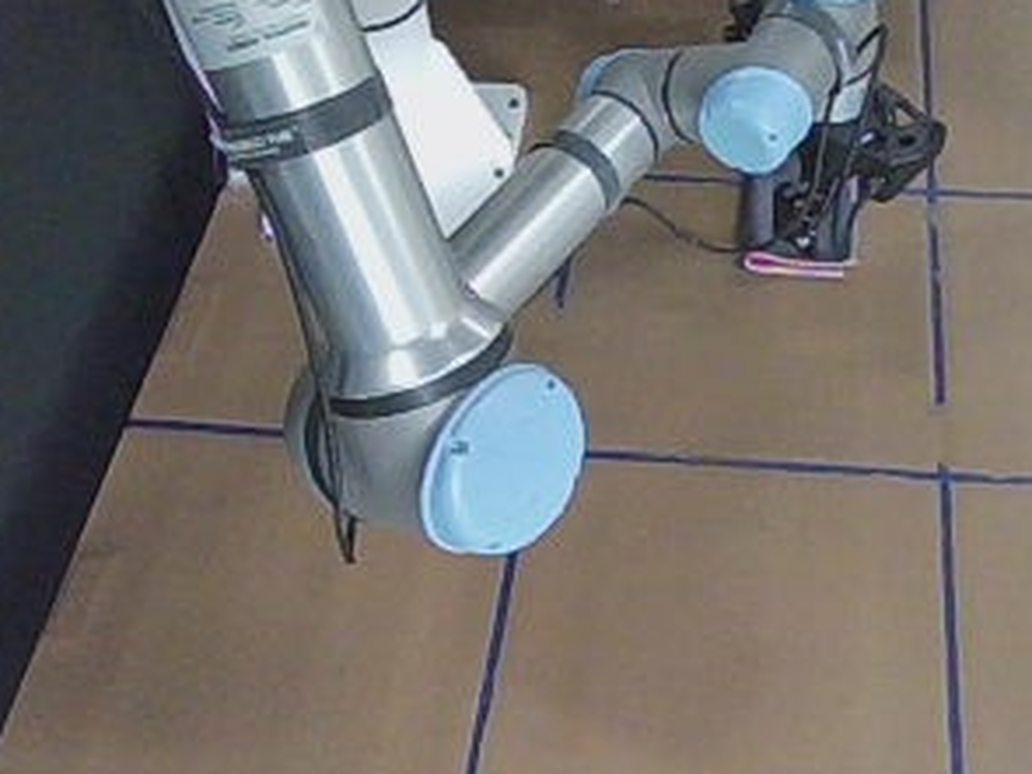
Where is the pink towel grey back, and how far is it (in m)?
(813, 267), 1.394 m
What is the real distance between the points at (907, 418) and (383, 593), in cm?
52.9
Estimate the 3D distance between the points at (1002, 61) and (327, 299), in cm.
113.8
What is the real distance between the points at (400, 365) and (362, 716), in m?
0.461
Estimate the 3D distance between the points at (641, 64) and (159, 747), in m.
0.686
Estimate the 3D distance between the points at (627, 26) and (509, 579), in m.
0.823
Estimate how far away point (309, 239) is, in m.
0.697
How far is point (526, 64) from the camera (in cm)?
158.7
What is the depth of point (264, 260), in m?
1.398
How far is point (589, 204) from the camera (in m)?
0.989
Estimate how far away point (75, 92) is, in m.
1.286
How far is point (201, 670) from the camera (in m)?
1.118
